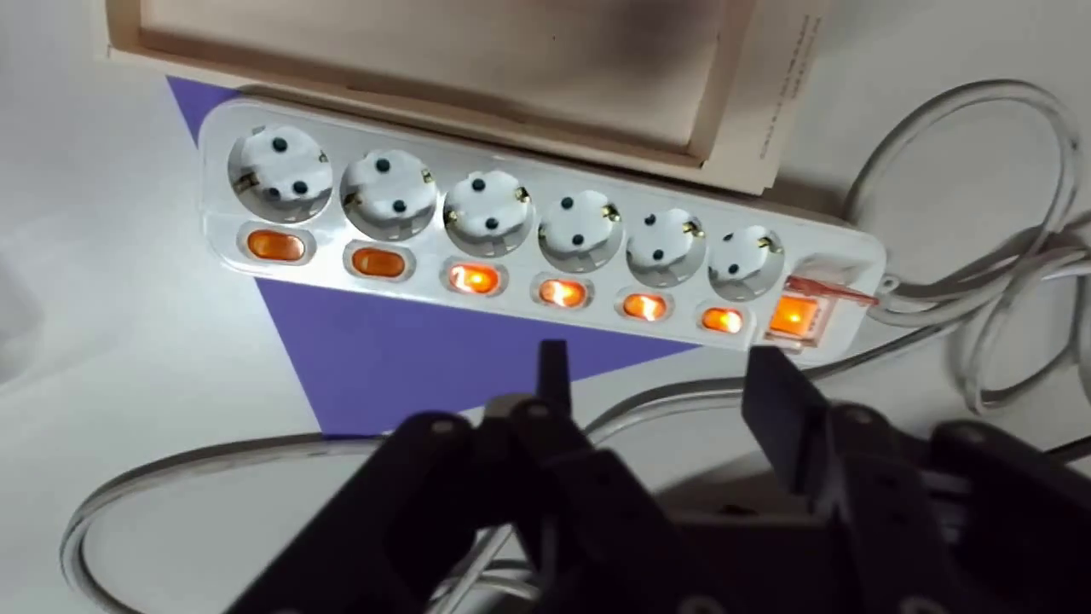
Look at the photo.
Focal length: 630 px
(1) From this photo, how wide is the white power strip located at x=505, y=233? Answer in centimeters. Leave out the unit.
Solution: 7.3
